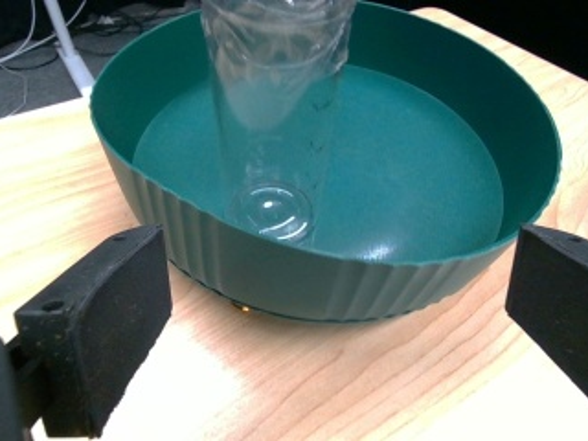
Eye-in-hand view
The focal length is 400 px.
### Judging from the image, how far is point (147, 337) from the bottle located at (276, 138)?
About 109 millimeters.

### Locate the bowl wall and estimate the distance from the camera (mm).
(304, 267), 172 millimeters

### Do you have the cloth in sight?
No.

### Camera-wise, point (436, 57) or point (158, 318), which is closer?
Point (158, 318).

